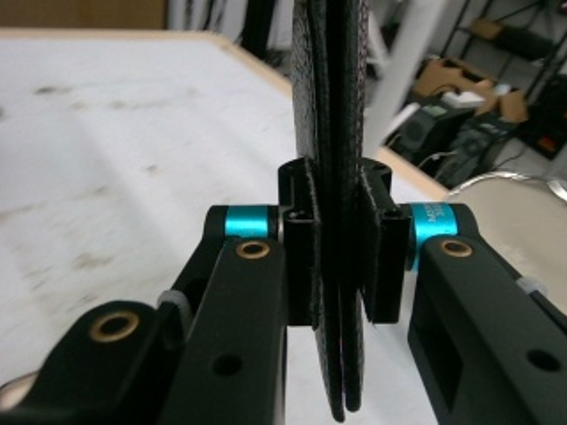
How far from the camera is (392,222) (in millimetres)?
81

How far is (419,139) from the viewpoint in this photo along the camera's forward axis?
1.50m

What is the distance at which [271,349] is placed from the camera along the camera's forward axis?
5.2 cm

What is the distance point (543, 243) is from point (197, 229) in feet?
0.85

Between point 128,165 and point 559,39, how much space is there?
3075 mm

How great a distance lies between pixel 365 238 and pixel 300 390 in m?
0.17

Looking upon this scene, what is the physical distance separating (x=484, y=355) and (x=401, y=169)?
44.9 centimetres

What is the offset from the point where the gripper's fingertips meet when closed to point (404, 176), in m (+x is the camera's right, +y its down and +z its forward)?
(0.134, -0.053, 0.352)

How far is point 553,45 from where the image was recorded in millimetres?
2293

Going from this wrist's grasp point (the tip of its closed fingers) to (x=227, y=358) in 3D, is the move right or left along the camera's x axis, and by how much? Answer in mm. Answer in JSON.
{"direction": "left", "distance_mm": 21}

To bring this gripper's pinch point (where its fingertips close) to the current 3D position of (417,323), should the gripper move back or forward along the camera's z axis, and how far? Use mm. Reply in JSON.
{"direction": "back", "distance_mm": 32}

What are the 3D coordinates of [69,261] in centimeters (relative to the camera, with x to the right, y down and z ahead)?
(-13.9, 3.2, 25.6)

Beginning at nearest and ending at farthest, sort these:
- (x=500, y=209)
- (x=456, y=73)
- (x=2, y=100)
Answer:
(x=500, y=209), (x=2, y=100), (x=456, y=73)

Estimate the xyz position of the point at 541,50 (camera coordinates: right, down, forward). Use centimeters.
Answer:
(159.8, -100.6, 229.8)

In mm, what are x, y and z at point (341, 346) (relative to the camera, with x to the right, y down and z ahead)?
(16, 37, 105)

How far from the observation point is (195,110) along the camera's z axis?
1.476ft

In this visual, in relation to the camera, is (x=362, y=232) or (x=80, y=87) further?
(x=80, y=87)

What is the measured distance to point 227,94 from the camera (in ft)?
1.65

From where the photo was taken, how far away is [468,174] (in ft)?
5.20

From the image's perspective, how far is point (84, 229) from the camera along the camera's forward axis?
0.914 feet

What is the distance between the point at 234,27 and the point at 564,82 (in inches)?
75.11

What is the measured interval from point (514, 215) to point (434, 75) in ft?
7.55

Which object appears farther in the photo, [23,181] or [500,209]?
[23,181]

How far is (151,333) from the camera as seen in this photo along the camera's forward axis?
5.6 centimetres

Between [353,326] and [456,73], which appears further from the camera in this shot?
[456,73]

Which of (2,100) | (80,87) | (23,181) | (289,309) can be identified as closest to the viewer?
(289,309)

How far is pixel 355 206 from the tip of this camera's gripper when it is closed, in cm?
2.1
